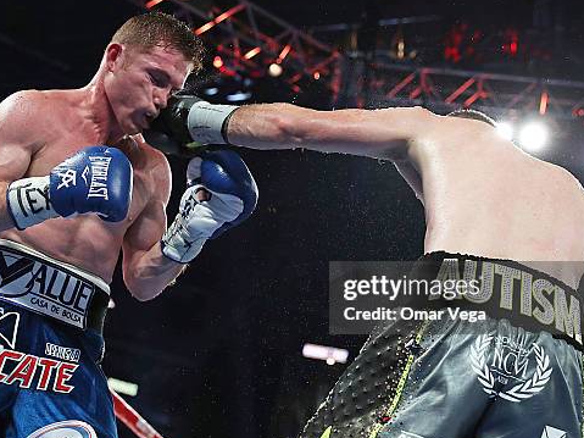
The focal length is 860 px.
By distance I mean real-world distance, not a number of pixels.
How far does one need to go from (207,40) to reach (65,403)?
4038 mm

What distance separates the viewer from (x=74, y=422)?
6.61 feet

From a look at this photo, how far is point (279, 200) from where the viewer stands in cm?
696

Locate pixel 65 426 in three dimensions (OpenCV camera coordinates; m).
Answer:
(-0.53, 0.48, 2.00)

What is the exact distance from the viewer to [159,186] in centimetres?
252

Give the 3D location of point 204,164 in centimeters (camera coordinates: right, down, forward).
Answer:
(-23, -15, 229)

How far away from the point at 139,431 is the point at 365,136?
1.47m

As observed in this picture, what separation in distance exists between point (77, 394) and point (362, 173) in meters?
4.10

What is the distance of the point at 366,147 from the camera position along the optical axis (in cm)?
182

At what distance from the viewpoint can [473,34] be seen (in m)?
5.79

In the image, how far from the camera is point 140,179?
8.13 feet

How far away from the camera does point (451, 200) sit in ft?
5.64

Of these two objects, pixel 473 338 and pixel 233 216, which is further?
pixel 233 216

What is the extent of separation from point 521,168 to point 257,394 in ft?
19.2

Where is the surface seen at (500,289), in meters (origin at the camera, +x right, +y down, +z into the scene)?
(0.39, 0.13, 1.65)

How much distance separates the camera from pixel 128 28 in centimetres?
255

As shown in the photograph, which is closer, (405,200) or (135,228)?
(135,228)

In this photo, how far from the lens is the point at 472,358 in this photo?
1.56 m

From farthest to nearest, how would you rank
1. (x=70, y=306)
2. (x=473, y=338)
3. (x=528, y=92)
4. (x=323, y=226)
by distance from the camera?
(x=323, y=226) → (x=528, y=92) → (x=70, y=306) → (x=473, y=338)

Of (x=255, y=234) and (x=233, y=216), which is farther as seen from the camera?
(x=255, y=234)

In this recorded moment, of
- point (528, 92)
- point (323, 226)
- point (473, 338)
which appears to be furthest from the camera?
point (323, 226)

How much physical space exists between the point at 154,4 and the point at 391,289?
3730 mm

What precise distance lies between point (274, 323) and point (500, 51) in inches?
121
